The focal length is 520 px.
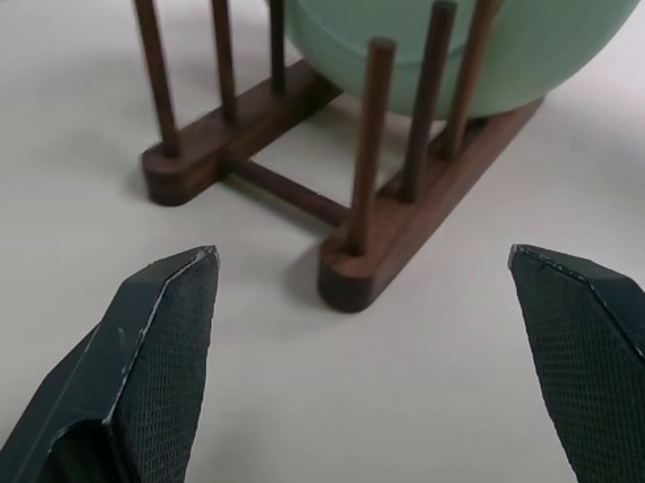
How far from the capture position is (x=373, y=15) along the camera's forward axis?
0.229 meters

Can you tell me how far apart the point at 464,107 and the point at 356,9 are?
0.229 ft

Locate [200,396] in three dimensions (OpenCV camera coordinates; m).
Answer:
(-0.021, 0.027, 0.091)

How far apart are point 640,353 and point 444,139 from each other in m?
0.171

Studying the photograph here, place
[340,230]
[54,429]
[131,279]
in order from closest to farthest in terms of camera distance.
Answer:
1. [54,429]
2. [131,279]
3. [340,230]

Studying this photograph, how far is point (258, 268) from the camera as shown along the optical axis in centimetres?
21.2

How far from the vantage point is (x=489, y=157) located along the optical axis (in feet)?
0.844

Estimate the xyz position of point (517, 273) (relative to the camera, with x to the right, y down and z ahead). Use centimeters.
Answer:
(3.9, 0.6, 10.4)

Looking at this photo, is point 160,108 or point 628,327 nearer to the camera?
point 628,327

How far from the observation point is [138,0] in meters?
0.189

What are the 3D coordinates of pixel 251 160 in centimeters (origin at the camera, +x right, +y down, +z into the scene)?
(-3.5, -4.1, 25.9)

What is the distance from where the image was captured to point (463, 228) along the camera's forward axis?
239 mm

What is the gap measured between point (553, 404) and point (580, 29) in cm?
16.0

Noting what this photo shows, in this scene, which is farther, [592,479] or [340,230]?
[340,230]

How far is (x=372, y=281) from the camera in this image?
185 mm

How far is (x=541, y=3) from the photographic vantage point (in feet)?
0.615

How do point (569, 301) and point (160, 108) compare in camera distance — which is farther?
point (160, 108)

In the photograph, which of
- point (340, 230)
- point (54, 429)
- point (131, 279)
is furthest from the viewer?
point (340, 230)

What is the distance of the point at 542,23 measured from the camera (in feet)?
0.631

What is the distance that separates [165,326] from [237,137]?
0.183 metres

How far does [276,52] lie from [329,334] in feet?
0.494

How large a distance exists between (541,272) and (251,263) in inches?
5.45

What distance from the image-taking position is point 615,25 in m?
0.196
